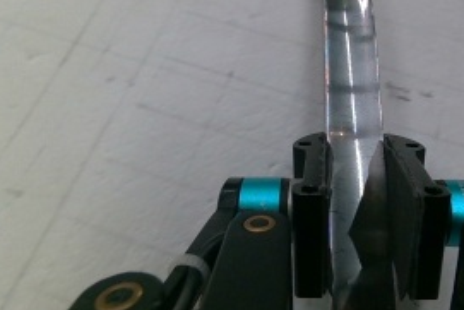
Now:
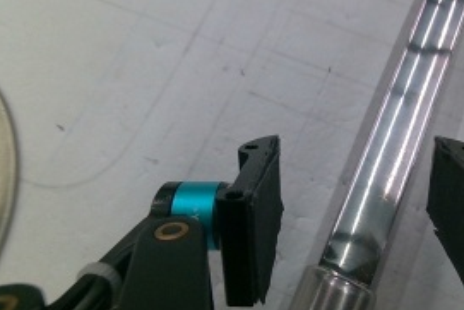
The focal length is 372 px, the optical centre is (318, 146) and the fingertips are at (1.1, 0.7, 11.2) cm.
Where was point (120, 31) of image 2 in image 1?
out of view
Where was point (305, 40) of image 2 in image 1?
[203, 43]
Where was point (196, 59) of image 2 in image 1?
[75, 70]
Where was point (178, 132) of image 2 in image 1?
[51, 156]
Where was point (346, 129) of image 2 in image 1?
[250, 139]
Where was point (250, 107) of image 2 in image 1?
[138, 121]
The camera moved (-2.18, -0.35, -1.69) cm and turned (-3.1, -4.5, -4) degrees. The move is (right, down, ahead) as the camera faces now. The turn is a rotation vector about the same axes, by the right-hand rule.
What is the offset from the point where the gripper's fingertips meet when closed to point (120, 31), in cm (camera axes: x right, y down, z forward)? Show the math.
In image 1: out of view, so can't triangulate
Depth by eye ≈ 15.1 cm
Right of the camera = (x - centre x) · depth / focal length = (120 - 318) · 15.1 / 372 = -8.0 cm
Down from the camera = (y - centre y) · depth / focal length = (31 - 146) · 15.1 / 372 = -4.7 cm
From the fingertips = (right, down, depth) - fingertips = (-8.0, -4.7, 15.1) - (1.1, 0.7, 11.2) = (-9.1, -5.4, 3.9) cm
Would closing now pinch that exact spot? no
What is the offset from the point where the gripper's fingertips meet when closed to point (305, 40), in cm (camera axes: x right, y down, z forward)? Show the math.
In image 1: (203, 43)
Lens distortion: small
With the camera's turn undone = (203, 43) rotated by (3.1, 4.5, 4) degrees = (241, 17)
Parallax in x = 241 - 305 = -64 px
Pixels from centre = 241 - 318 = -77 px
Depth = (focal length · move right - pixels from centre · move ahead) / parallax = (372 · (-2.18) - (-77) · (-1.69)) / (-64) = (-810.96 - 130.13) / (-64) = -941.09 / (-64) = 14.7 cm
Right of the camera = (x - centre x) · depth / focal length = (305 - 318) · 14.7 / 372 = -0.5 cm
Down from the camera = (y - centre y) · depth / focal length = (40 - 146) · 14.7 / 372 = -4.2 cm
From the fingertips = (right, down, depth) - fingertips = (-0.5, -4.2, 14.7) - (1.1, 0.7, 11.2) = (-1.6, -4.9, 3.5) cm
Would closing now pinch that exact spot? no
